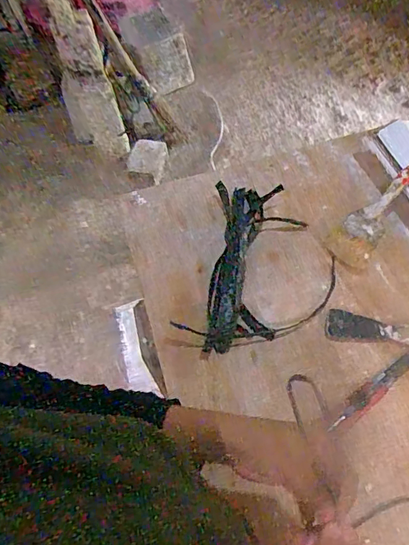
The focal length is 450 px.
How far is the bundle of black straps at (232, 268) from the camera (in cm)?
67.0
